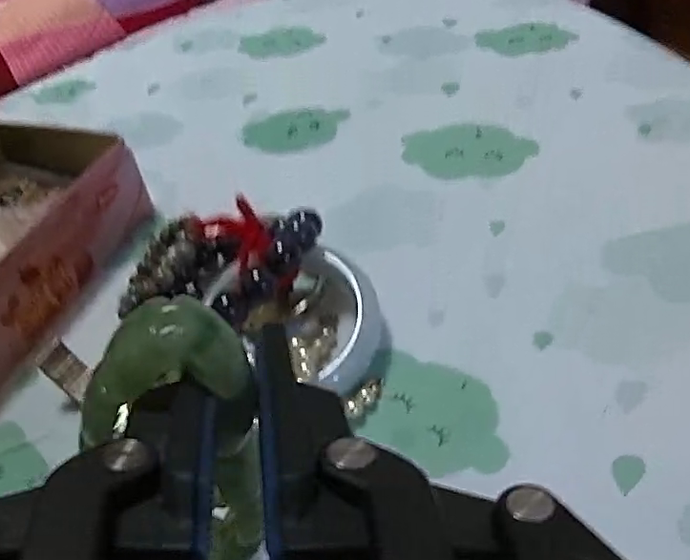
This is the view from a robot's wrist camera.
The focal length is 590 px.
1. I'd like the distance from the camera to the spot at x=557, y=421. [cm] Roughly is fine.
~18 centimeters.
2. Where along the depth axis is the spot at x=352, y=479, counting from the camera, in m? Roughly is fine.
~0.08 meters.
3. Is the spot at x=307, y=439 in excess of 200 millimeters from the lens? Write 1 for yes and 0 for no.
0
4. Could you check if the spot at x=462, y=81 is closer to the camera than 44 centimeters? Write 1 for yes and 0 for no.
1
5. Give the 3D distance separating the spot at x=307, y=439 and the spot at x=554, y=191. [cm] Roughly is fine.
~21 centimeters.
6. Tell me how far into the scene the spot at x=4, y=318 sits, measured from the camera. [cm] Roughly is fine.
~23 centimeters.
